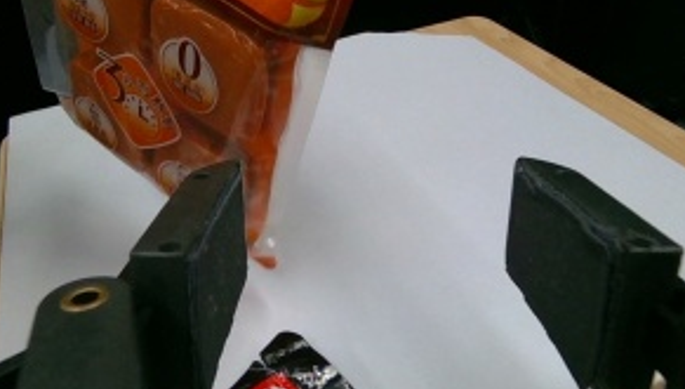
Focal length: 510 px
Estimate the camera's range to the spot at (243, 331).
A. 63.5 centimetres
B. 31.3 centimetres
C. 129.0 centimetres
B
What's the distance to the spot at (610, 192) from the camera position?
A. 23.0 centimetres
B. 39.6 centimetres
B
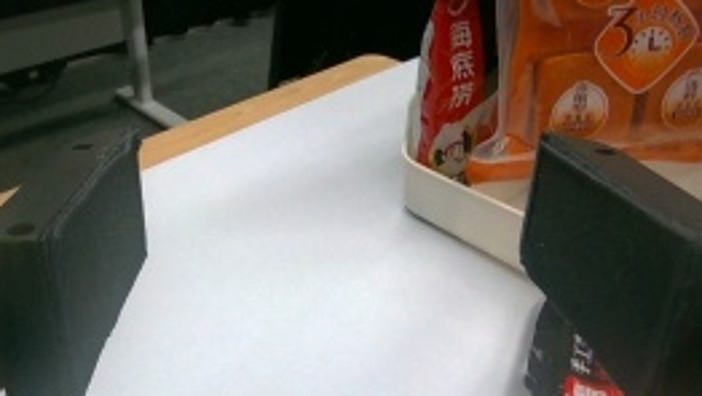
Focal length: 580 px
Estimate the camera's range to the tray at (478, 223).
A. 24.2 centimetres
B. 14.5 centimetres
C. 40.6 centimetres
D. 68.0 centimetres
C
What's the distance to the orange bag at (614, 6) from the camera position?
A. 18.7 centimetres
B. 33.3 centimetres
B
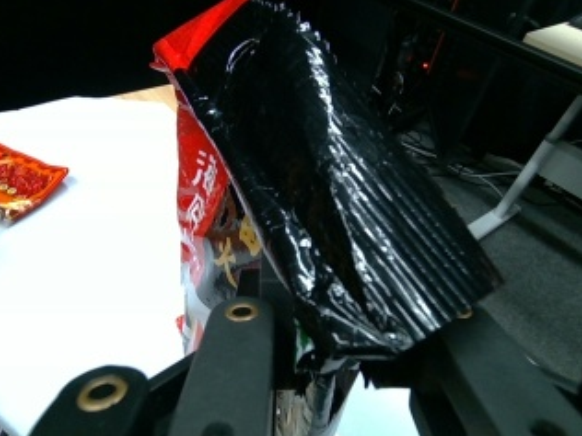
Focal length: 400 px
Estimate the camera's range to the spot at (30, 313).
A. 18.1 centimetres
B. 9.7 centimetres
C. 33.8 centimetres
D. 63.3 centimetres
C
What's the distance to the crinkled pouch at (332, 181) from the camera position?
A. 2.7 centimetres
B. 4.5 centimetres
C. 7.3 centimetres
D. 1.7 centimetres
C
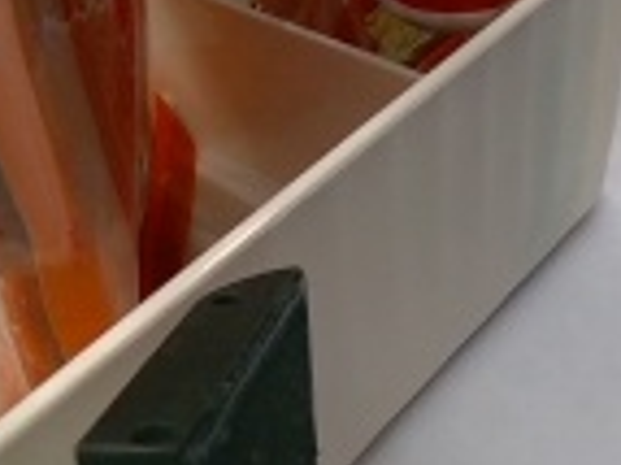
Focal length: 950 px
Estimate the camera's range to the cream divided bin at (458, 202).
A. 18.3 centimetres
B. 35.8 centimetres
A
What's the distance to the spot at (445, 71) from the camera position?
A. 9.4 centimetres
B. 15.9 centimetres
B
